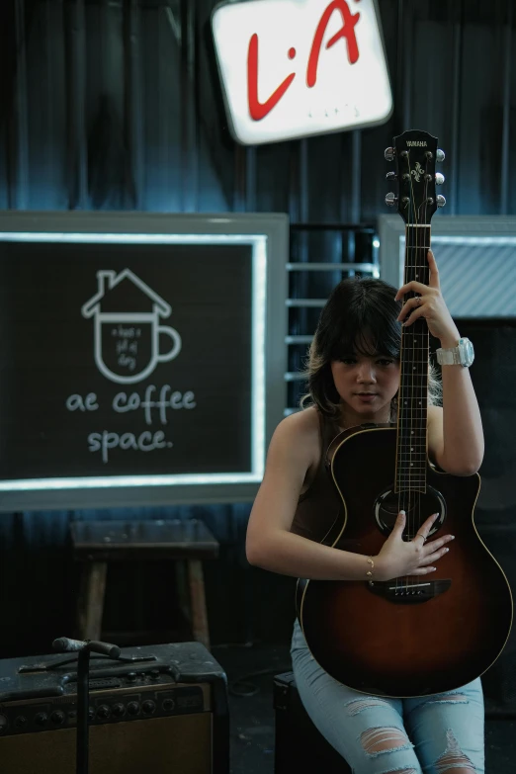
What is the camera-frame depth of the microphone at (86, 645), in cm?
317.4
